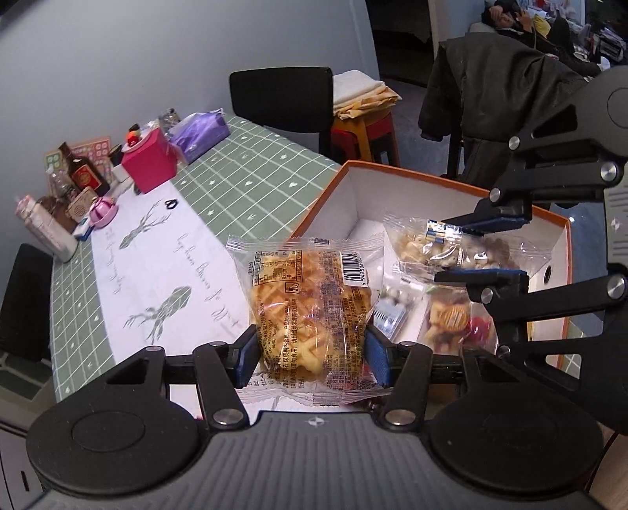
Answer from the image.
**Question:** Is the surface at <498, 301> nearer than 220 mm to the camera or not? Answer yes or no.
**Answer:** yes

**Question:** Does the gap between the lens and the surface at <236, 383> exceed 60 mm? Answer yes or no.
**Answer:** yes

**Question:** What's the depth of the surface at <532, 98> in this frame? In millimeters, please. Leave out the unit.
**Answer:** 438

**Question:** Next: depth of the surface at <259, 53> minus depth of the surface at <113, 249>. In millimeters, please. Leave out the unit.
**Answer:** 306

